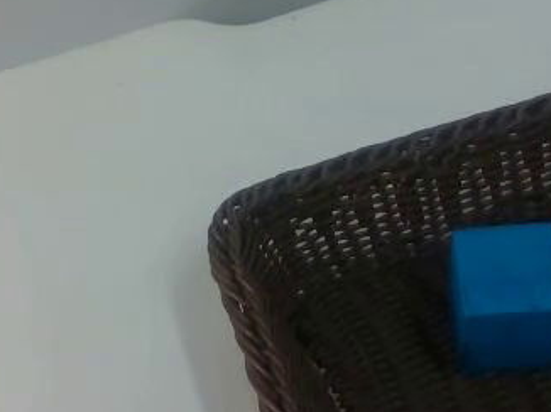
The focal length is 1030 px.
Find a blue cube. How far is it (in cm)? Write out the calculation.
Position in the image: (514, 301)
Opposite edges: (507, 225), (518, 370)
Span in the image = √((518 − 507)² + (370 − 225)²) = 145 px
True span ≈ 6.9 cm
Depth = focal length × true span / span in the image = 1030 × 6.9 / 145 = 49.0 cm
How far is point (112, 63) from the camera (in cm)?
68.0
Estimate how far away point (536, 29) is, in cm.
66.4
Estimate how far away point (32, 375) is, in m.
0.540
